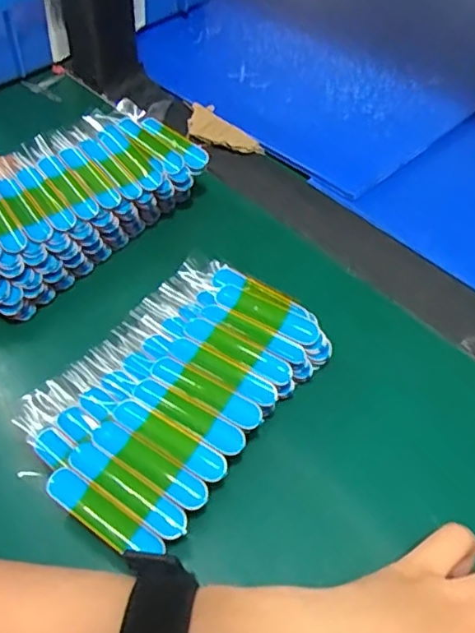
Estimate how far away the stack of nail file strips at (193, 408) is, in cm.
31.7
